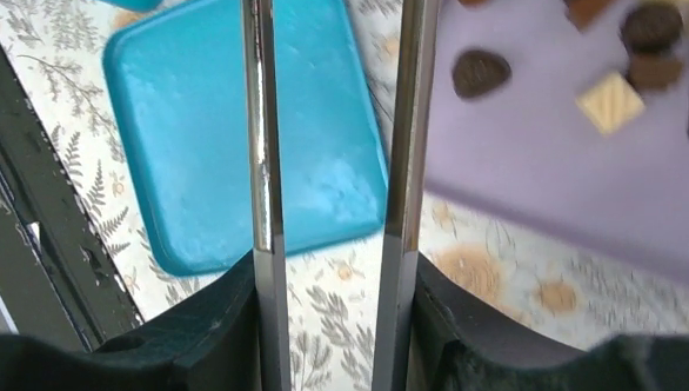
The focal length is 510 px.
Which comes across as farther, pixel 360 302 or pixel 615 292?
pixel 360 302

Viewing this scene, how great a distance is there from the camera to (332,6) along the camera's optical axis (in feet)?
1.052

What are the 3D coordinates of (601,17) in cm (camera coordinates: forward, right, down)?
(27.3, 13.9, -9.6)

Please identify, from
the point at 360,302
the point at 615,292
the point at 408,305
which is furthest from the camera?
the point at 360,302

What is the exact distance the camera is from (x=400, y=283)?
0.324 ft

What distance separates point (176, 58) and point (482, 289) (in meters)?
0.260

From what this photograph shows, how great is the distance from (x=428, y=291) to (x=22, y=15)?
0.431m

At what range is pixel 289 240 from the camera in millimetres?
347

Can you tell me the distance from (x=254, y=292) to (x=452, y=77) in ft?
0.751

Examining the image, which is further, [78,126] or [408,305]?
[78,126]

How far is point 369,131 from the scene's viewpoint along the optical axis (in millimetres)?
322

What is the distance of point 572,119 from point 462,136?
0.062 meters

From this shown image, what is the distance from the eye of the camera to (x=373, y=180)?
1.070ft

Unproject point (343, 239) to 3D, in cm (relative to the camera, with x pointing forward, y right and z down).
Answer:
(33.7, 0.0, 2.9)

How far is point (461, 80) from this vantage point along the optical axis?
291 mm

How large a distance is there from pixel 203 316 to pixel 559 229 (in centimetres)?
25.7

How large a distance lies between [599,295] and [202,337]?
0.283 m

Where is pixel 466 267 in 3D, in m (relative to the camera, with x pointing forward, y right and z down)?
(0.320, 0.076, 0.045)

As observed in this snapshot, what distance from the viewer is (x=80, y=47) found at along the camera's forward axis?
38.3 centimetres

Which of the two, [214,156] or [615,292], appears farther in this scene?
[214,156]

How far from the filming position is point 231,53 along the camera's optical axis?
0.344 meters

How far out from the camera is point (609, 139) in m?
0.285

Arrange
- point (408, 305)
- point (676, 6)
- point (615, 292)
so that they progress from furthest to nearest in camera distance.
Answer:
point (615, 292)
point (676, 6)
point (408, 305)
